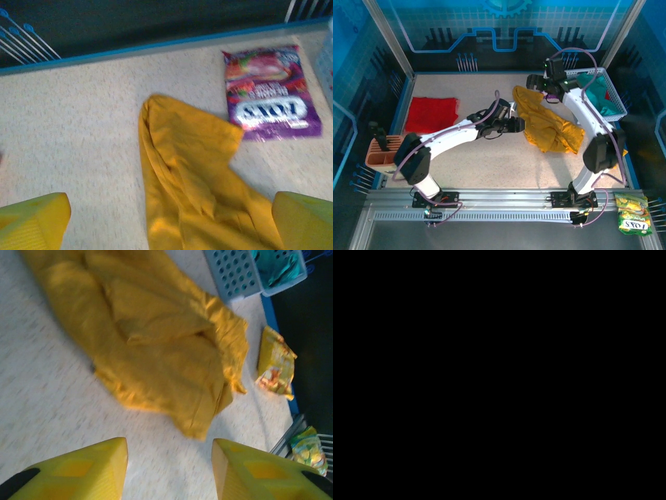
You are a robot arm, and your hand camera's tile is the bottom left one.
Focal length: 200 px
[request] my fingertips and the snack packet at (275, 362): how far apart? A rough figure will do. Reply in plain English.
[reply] Straight-line range from the fingertips to the snack packet at (275, 362): 44 centimetres.
